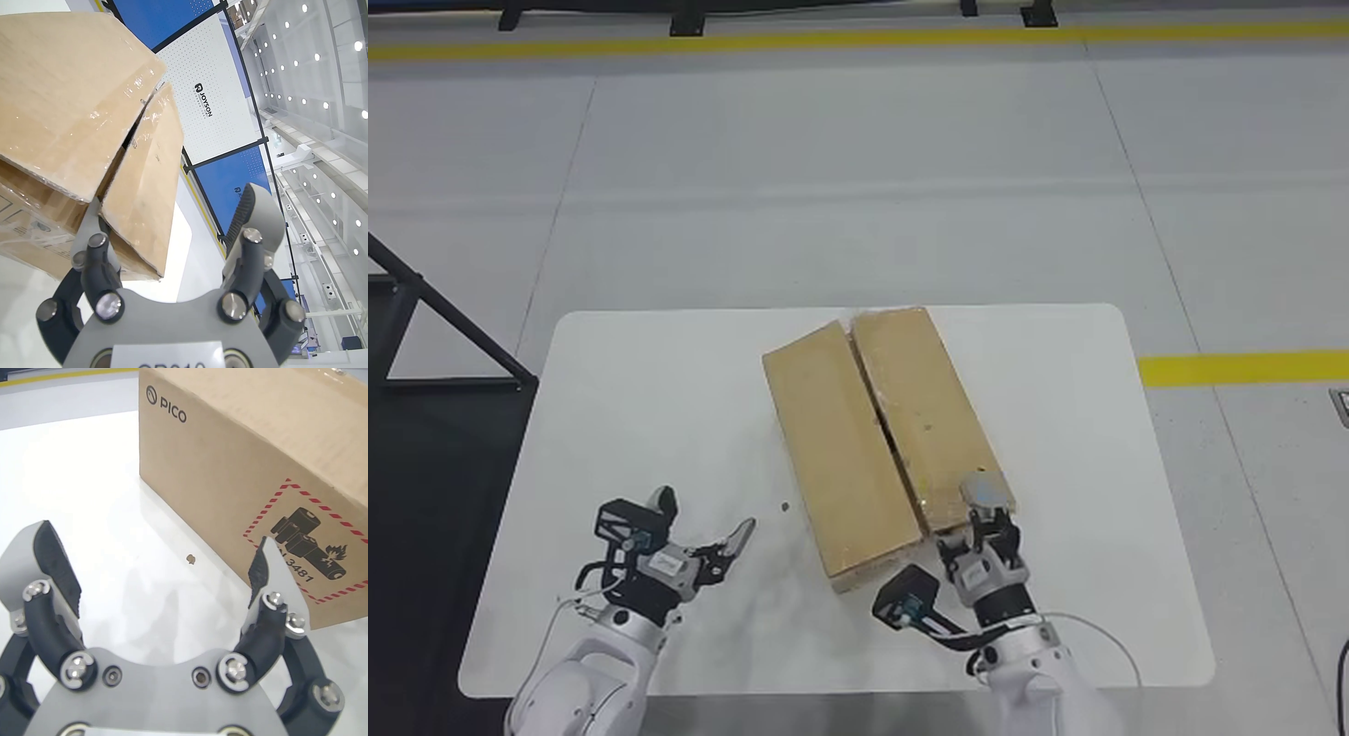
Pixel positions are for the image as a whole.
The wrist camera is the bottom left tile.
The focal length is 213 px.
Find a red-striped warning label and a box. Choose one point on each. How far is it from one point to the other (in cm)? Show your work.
Red-striped warning label: pixel (323, 554), depth ≈ 16.3 cm
Box: pixel (266, 469), depth ≈ 16.6 cm
Gap in the image plane ≈ 8.0 cm
Depth gap = 16.6 - 16.3 = 0.3 cm
Total distance = √(gap in the image plane² + depth gap²) = √(8.0² + 0.3²) = 8.0 cm
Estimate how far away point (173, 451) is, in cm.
24.5
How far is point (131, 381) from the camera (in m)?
1.805
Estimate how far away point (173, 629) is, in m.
0.229
